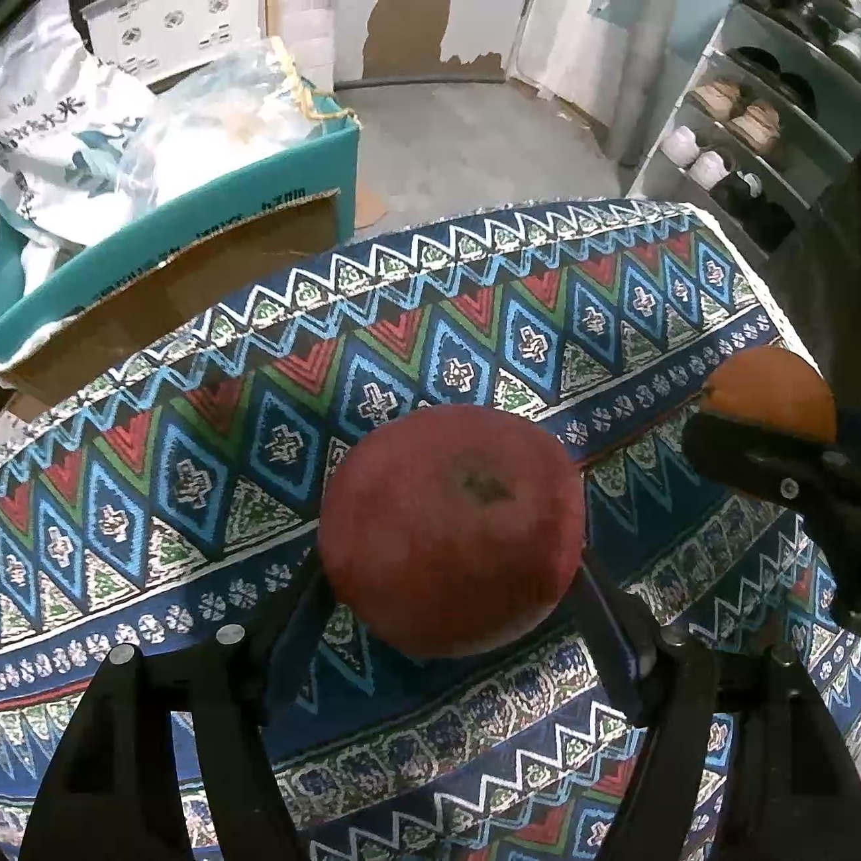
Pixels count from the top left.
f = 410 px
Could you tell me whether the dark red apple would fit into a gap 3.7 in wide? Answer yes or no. yes
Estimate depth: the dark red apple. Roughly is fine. 3 in.
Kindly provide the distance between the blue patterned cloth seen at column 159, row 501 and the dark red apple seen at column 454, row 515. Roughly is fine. Best guess: 4 in.
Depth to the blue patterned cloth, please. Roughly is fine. 4 in, roughly.
